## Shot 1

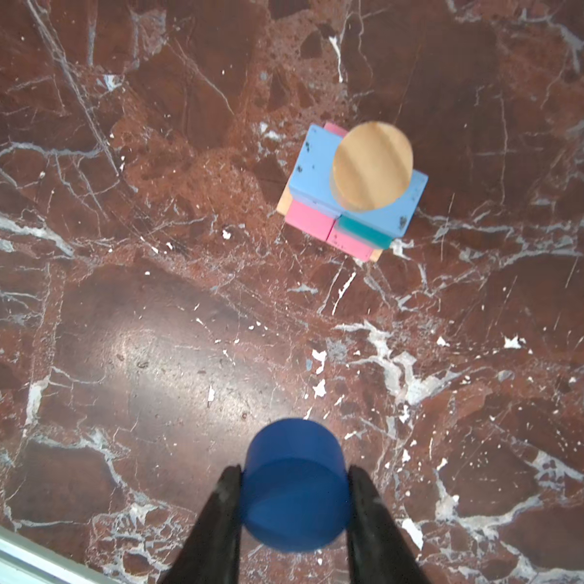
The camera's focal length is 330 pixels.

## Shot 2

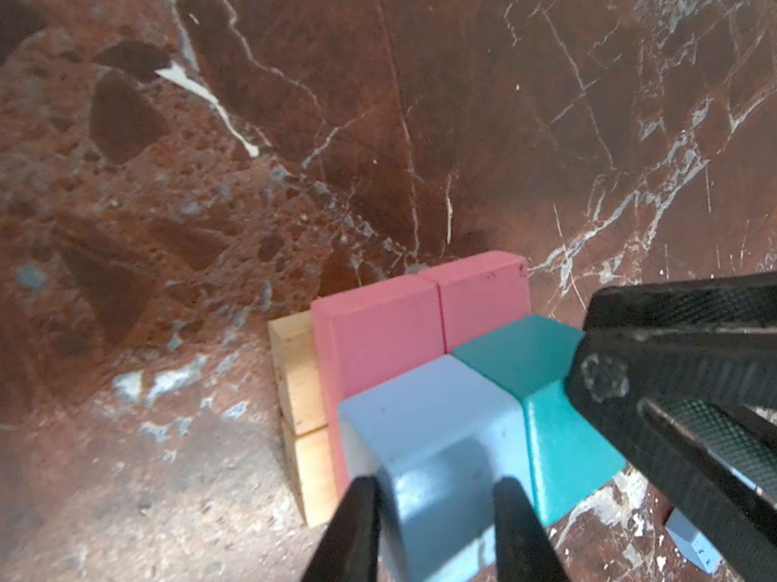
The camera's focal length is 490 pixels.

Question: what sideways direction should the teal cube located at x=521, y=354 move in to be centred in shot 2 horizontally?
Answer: Left

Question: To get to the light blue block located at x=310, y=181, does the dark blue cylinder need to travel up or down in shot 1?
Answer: Up

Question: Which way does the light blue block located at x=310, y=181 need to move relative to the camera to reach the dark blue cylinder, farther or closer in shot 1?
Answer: Closer

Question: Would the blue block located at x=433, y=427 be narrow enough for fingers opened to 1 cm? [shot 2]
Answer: Nope

